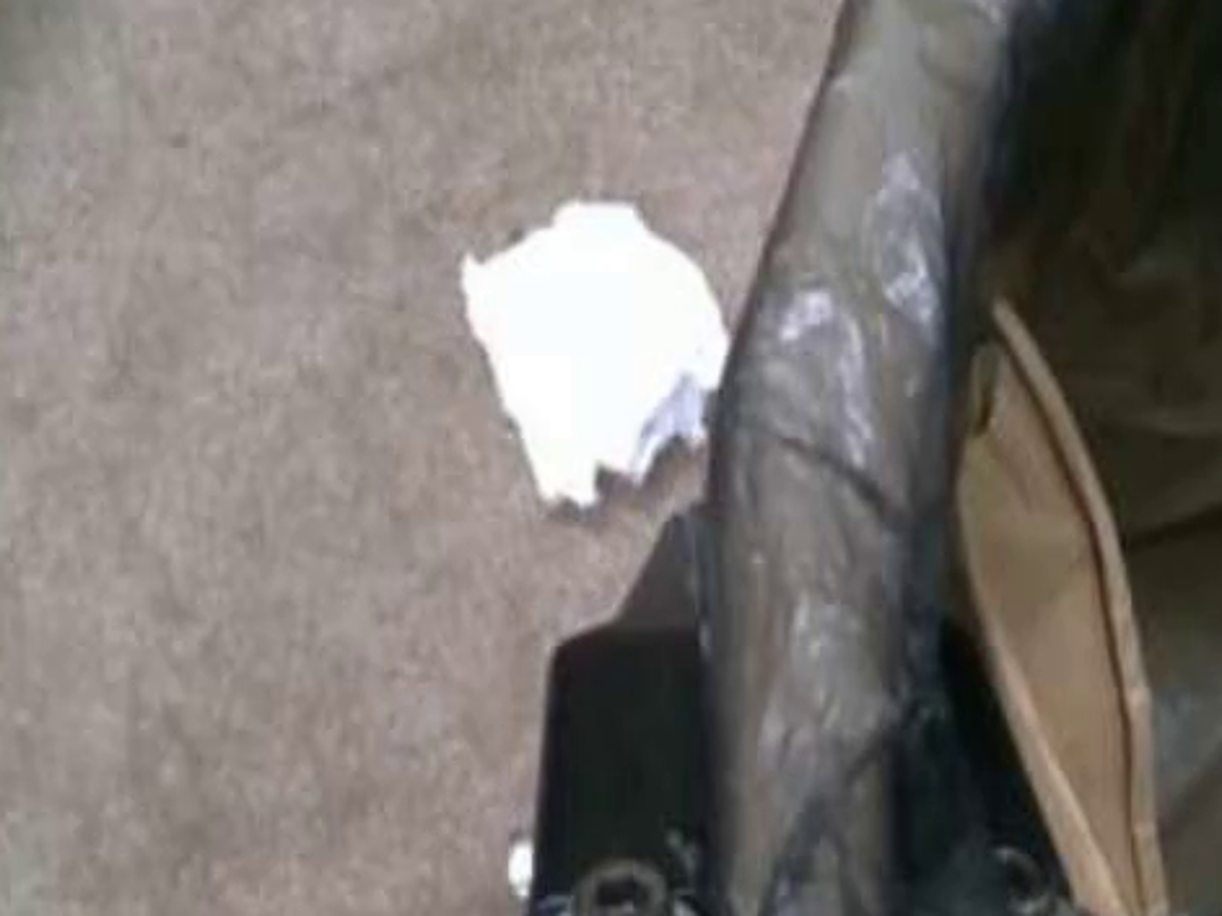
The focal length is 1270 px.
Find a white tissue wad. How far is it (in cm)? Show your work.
Location: (595, 317)
Edges: (553, 218), (653, 458)
Size in pixels = √((653 − 553)² + (458 − 218)²) = 260 px
Real size ≈ 10.5 cm
Distance = focal length × real size ÷ size in pixels = 1270 × 10.5 ÷ 260 = 51.3 cm
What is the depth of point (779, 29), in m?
0.610
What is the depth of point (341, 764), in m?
0.460
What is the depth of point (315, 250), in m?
0.549
